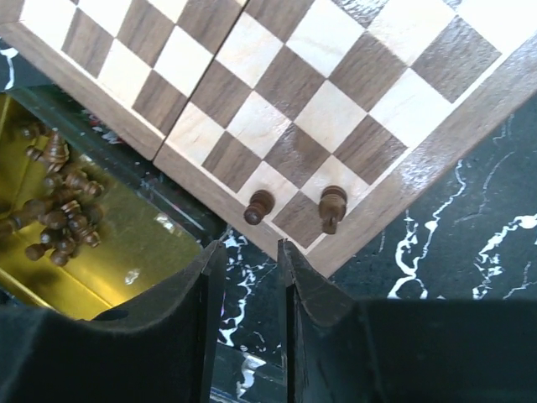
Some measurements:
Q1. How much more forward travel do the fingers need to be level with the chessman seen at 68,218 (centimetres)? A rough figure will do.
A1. 10 centimetres

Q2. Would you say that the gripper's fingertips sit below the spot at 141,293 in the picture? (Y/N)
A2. N

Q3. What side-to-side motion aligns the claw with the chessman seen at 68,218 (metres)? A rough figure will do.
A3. Left by 0.15 metres

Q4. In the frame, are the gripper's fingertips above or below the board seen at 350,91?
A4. Below

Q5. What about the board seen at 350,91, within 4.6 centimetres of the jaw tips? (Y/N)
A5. N

